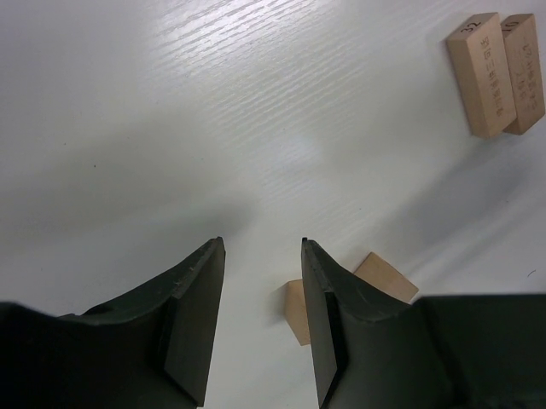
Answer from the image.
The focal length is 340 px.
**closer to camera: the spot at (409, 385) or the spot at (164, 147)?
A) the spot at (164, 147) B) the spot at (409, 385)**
B) the spot at (409, 385)

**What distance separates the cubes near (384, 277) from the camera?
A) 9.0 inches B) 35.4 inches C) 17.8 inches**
A) 9.0 inches

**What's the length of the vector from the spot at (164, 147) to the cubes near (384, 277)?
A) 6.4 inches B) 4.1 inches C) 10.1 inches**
A) 6.4 inches

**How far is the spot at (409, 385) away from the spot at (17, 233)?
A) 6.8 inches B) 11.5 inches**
A) 6.8 inches

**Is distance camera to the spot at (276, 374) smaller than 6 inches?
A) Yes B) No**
B) No

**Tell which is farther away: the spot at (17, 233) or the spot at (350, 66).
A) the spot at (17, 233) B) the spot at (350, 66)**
B) the spot at (350, 66)

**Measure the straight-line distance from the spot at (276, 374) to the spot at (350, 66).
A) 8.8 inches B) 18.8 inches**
A) 8.8 inches

